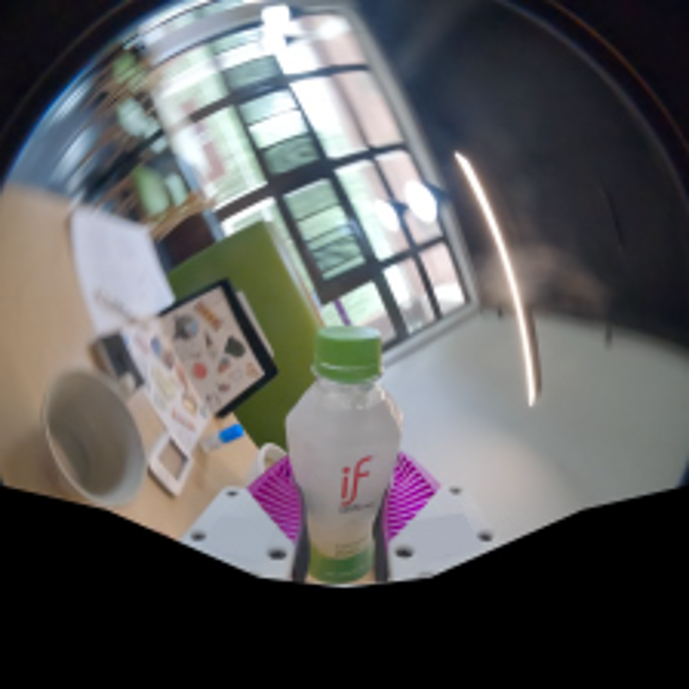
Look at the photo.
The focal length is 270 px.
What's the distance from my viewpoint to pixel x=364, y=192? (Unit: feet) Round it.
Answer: 9
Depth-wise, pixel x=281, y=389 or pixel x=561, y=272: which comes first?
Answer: pixel x=281, y=389
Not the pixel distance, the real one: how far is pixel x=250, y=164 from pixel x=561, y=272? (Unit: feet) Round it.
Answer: 11
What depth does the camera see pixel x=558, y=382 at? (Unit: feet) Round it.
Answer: 5
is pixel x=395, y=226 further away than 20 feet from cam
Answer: Nope
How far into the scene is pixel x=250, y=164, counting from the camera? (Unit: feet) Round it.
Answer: 8
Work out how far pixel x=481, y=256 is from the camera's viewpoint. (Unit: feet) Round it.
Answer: 9
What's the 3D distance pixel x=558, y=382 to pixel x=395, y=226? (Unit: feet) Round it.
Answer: 6
